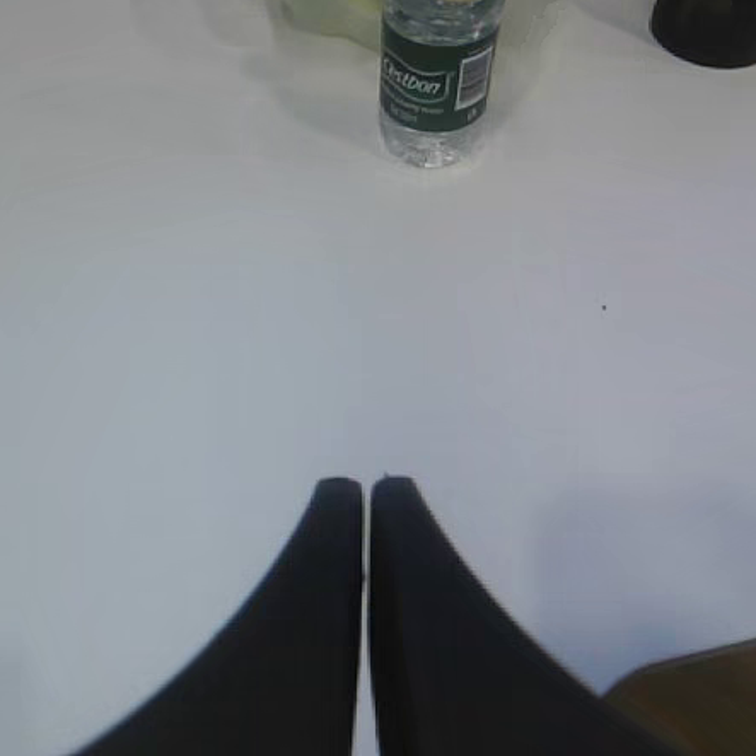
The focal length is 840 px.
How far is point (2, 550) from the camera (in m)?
0.345
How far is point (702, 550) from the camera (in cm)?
34.4
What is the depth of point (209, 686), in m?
0.070
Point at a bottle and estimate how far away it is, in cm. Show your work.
Location: (437, 57)
Endpoints: (382, 46), (494, 54)
Span in pixels = √((494 - 382)² + (54 - 46)²) = 112 px
True span ≈ 5.7 cm
Depth = focal length × true span / span in pixels = 840 × 5.7 / 112 = 42.8 cm
